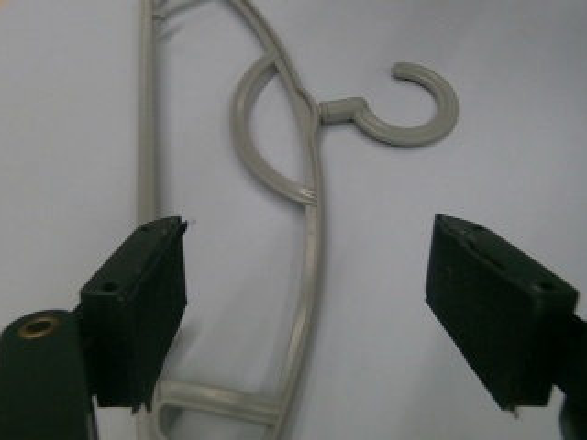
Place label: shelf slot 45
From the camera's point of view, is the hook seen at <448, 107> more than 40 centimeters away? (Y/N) N
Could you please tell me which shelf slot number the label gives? The label gives shelf slot 45.
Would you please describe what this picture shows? A grey plastic clothes hanger lies on a pale, plain surface, with the two dark jaws of a gripper in the foreground.
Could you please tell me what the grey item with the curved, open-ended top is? A plastic clothes hanger
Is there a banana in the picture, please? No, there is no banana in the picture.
